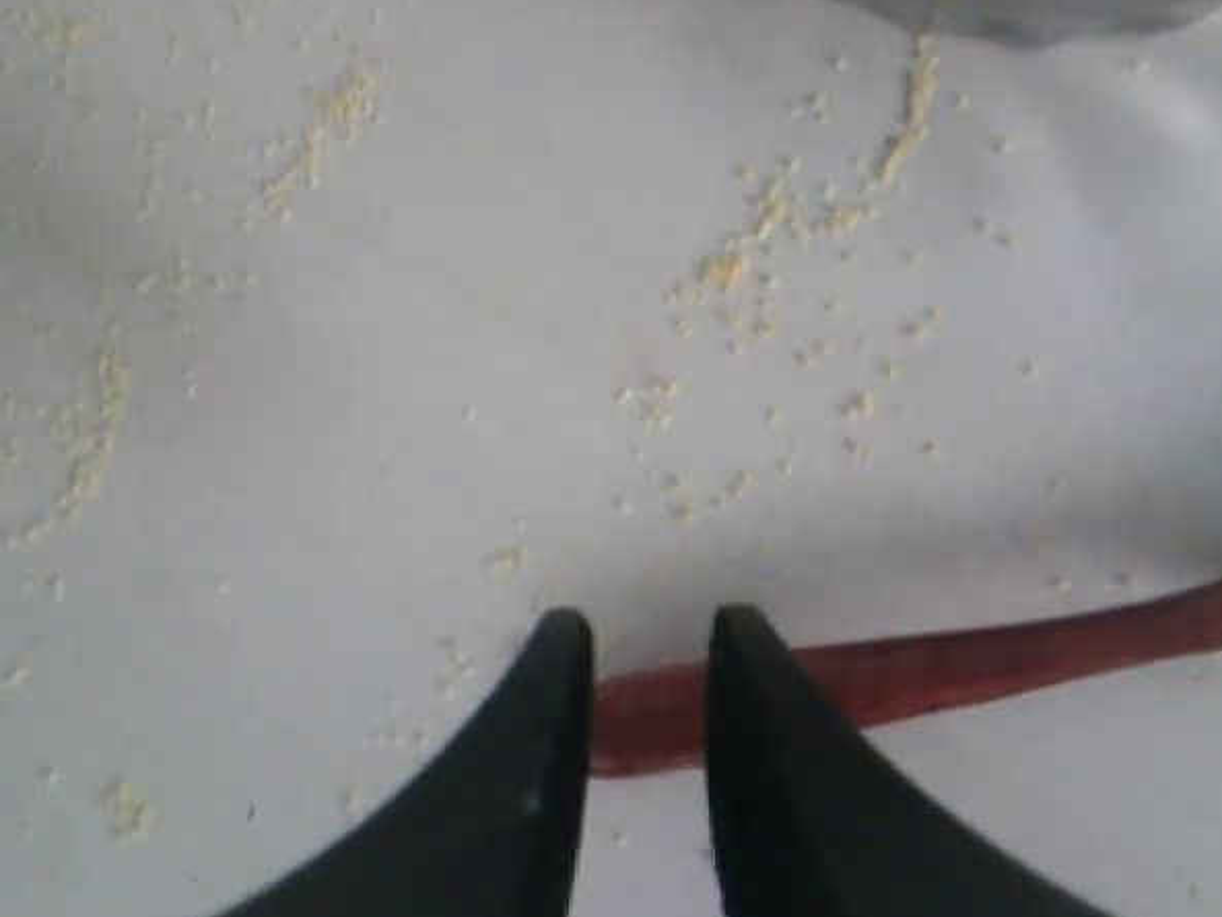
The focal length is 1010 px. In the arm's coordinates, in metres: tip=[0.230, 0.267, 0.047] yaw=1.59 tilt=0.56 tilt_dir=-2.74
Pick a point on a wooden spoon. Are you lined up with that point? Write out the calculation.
Wooden spoon: at (880, 681)
Spot straight below the gripper: (717, 648)
Error right in the image ≈ 0.027 m
Error up in the image ≈ -0.004 m
Image right, in the arm's axes = (cos(yaw), sin(yaw)) = (cos(1.59), sin(1.59)) = (-0.019, 1.000)
Image up, in the arm's axes = (-sin(yaw), cos(yaw)) = (-1.000, -0.019)
Move = error right * image right + error up * image up = 0.027 * (-0.019, 1.000) + (-0.004) * (-1.000, -0.019) = (0.003, 0.027) m
Goal = tip + move = (0.230, 0.267) + (0.003, 0.027) = (0.233, 0.294) m
Distance to move = sqrt(0.003^2 + 0.027^2) = 0.027 m
Lined up (within 0.02 m)? 0.027 >= 0.02, so no
